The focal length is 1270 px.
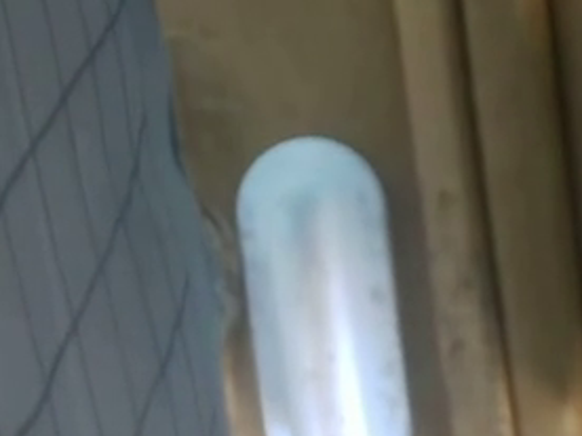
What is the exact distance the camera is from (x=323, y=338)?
130 mm

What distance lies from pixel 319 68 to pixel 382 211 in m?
0.016

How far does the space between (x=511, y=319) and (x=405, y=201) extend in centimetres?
1.5

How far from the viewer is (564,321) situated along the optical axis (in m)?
0.124

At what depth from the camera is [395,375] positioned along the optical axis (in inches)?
5.22

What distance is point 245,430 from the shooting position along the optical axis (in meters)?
0.140

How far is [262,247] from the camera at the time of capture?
13.0cm

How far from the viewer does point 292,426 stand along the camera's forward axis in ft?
0.442

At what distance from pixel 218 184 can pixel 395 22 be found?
0.026m

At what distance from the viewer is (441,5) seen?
119 mm

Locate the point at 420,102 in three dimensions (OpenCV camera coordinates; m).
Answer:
(0.012, -0.011, 0.122)

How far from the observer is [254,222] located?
0.129 metres

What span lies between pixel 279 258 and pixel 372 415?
1.9 cm

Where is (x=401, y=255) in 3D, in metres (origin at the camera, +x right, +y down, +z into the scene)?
(0.011, 0.004, 0.129)

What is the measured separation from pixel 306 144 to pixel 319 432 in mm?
30

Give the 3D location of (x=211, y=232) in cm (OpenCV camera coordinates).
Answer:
(-0.8, 0.2, 13.4)

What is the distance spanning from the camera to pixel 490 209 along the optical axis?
4.85 inches
